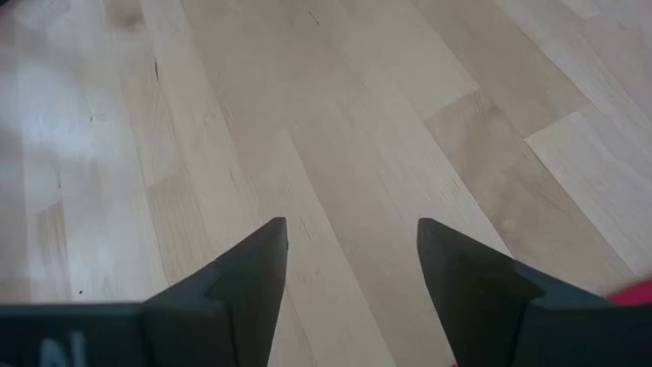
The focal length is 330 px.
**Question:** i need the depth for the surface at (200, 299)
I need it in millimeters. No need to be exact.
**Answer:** about 59mm

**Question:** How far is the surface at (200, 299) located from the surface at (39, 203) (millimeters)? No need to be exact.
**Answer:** about 372mm

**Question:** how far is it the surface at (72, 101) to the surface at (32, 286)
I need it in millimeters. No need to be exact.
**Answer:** about 192mm

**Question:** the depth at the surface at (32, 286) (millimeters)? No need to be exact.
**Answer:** about 295mm

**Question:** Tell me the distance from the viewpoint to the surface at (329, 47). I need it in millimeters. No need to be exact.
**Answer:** about 276mm

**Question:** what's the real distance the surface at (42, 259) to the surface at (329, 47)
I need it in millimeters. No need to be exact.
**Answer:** about 322mm

